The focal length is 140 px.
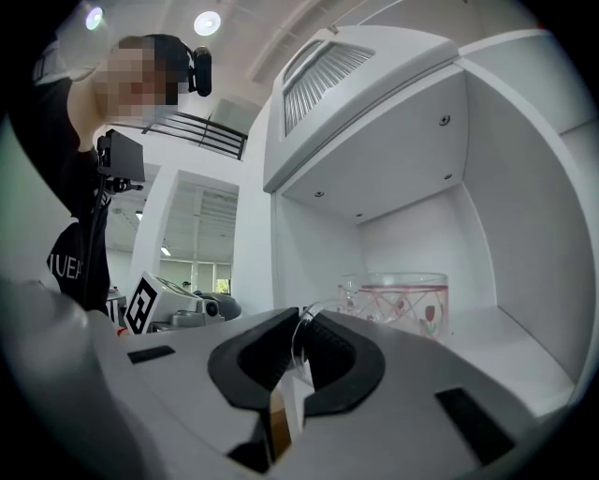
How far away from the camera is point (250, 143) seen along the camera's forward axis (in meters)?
1.787

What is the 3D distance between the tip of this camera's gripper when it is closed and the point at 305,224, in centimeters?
14.1

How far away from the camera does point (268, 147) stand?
23.9 cm

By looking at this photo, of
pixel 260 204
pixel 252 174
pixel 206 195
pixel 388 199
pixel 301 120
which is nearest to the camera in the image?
pixel 301 120

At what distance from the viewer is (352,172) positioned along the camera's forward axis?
17.1 centimetres

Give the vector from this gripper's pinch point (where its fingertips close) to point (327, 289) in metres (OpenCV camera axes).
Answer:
(0.050, 0.028, 0.110)

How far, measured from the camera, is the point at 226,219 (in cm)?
284.1

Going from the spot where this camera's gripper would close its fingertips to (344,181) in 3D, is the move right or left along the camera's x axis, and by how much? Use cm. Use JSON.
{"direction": "right", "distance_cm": 7.0}

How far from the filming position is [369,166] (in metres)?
0.159

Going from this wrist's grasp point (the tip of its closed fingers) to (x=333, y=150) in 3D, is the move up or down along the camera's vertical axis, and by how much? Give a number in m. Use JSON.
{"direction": "up", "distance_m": 0.148}

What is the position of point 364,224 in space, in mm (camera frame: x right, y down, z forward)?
(165, -35, 343)

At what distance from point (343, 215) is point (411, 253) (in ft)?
0.552

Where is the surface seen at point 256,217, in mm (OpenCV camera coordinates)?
(-323, -152, 1023)

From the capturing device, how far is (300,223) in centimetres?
21.9

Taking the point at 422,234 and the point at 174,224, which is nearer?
the point at 422,234

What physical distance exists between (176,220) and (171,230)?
0.643 m

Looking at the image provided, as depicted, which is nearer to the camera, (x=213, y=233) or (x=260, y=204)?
(x=260, y=204)

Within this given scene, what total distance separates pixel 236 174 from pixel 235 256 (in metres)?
1.149

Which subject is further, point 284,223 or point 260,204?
point 260,204

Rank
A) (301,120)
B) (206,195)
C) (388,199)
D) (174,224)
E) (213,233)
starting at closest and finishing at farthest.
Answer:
(301,120) → (388,199) → (206,195) → (174,224) → (213,233)

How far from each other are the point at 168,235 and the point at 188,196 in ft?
7.289

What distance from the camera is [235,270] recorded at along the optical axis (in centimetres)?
134.1

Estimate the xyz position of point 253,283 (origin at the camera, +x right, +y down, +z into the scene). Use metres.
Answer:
(-0.322, 0.310, 0.918)

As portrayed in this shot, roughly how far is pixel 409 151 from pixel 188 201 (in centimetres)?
272.4

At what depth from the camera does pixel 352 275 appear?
277mm

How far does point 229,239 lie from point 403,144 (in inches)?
168.15

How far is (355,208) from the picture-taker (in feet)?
0.872
